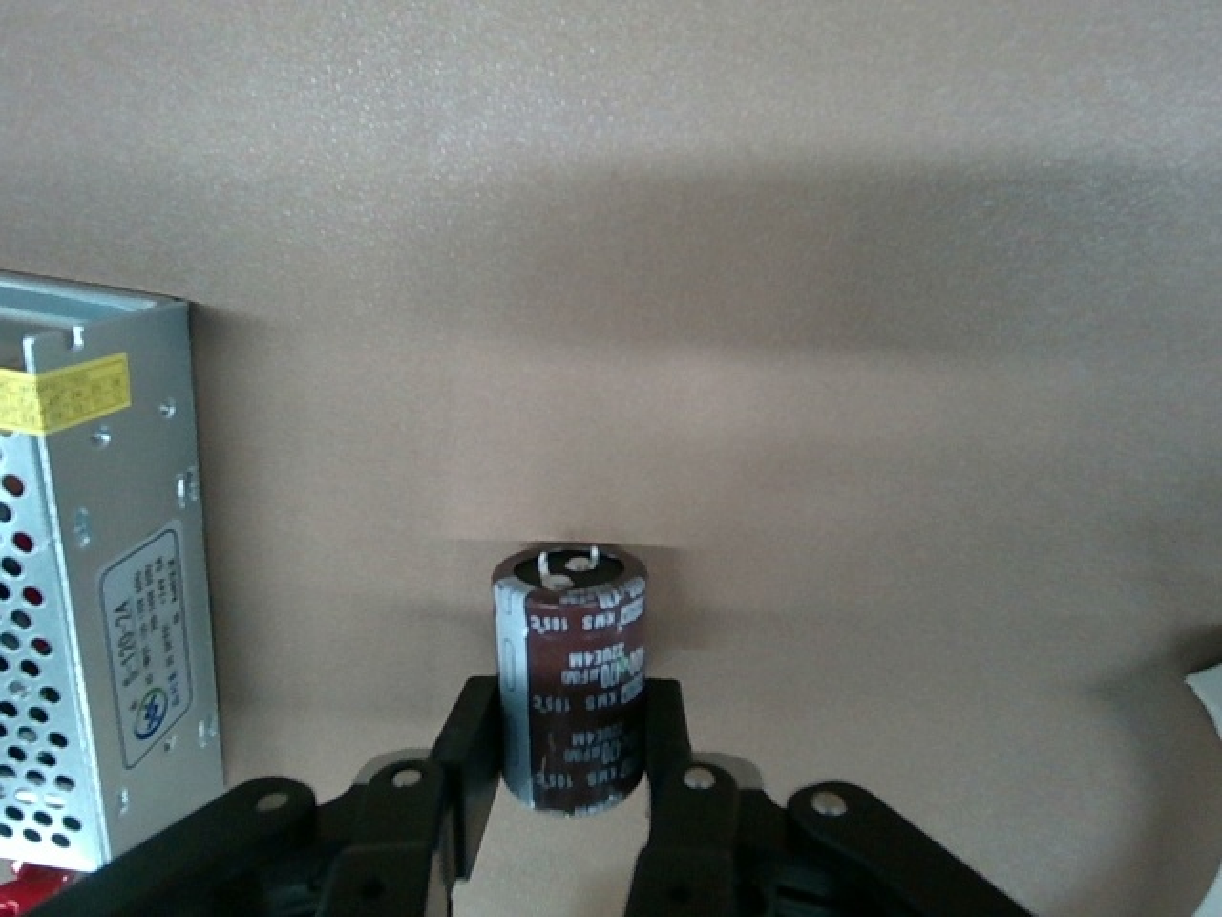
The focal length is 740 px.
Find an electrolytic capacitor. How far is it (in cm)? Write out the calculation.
Pixel: (569, 602)
Endpoints: (568, 547), (568, 812)
Span in pixels = 812 - 547 = 265 px
Actual span ≈ 5.1 cm
Depth = focal length × actual span / span in pixels = 740 × 5.1 / 265 = 14.2 cm
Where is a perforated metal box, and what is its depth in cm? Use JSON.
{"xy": [107, 679], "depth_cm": 14.2}
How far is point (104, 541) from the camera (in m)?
0.135
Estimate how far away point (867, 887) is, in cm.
9.4
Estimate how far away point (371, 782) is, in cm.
11.7
